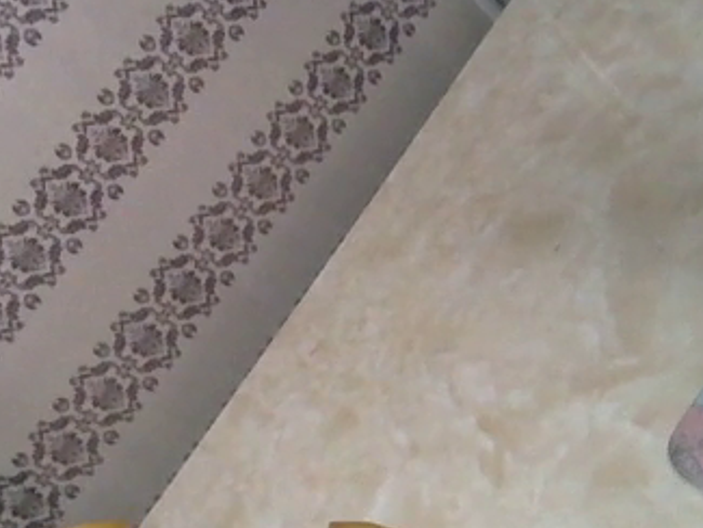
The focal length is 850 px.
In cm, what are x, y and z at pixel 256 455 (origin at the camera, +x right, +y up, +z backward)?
(-7.3, -14.4, -64.4)

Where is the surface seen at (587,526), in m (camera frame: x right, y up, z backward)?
(0.105, -0.119, -0.408)

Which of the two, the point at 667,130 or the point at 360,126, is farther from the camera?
the point at 360,126

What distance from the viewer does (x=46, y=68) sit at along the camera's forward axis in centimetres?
68.1

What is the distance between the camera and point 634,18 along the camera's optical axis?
0.641 metres

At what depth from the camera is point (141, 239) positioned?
2.429 feet

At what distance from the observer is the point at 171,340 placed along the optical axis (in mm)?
766

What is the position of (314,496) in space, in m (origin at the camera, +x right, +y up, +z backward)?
(-0.025, -0.152, -0.563)

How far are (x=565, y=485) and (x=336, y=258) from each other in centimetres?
35.2

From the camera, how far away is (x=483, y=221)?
0.619 metres

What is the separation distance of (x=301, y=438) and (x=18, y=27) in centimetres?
40.2

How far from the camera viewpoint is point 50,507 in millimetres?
732

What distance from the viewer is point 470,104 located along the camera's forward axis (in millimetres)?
740

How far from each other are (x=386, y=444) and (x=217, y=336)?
0.286 meters

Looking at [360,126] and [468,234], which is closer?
[468,234]

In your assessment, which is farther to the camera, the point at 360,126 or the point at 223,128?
the point at 360,126

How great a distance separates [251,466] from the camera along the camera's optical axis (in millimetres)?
638

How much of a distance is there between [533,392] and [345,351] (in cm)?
19.2

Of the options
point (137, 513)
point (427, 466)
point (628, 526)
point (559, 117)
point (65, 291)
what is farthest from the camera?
point (137, 513)

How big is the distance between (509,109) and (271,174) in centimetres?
22.4

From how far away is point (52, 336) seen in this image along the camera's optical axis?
0.715m

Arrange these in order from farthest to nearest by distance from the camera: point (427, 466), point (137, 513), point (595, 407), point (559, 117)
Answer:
1. point (137, 513)
2. point (559, 117)
3. point (427, 466)
4. point (595, 407)

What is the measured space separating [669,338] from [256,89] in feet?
1.484
